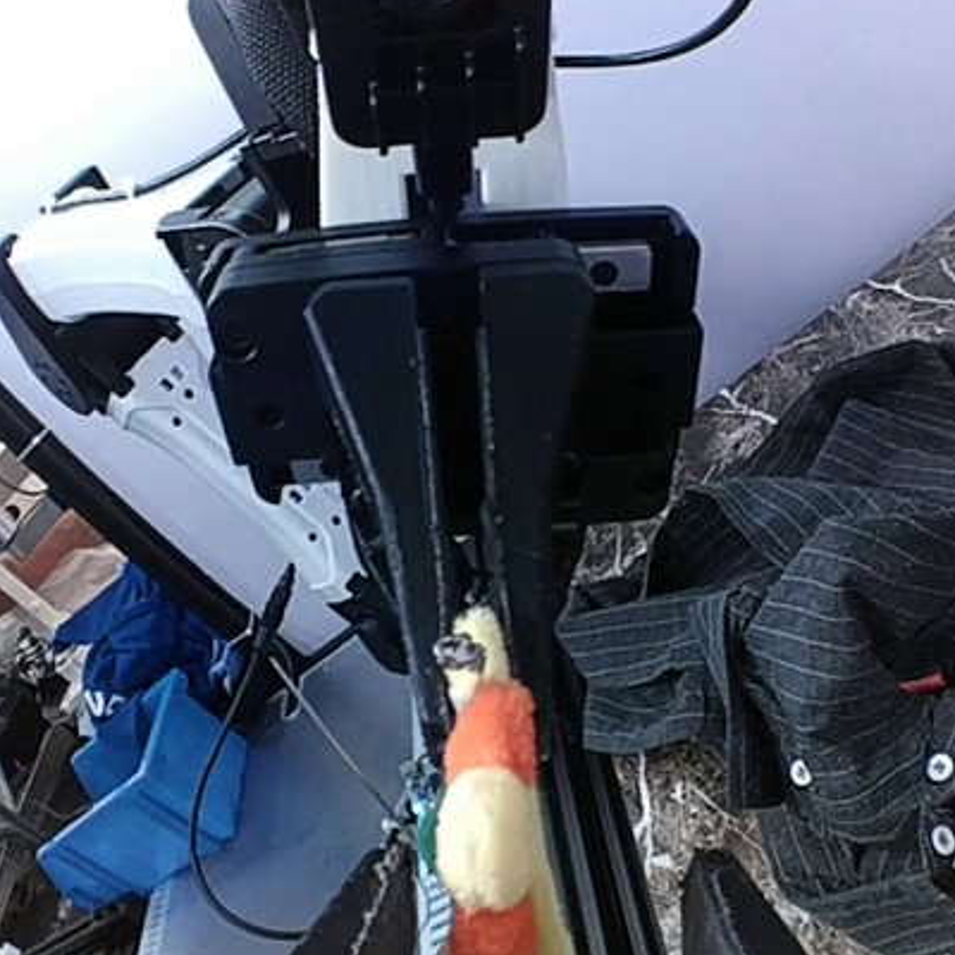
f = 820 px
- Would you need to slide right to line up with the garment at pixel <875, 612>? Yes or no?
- yes
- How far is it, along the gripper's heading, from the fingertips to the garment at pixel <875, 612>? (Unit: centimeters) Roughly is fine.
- 18 centimeters more.
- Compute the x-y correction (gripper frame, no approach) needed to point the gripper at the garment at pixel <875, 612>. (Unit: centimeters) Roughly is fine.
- Go 12 centimeters right and 9 centimeters down.
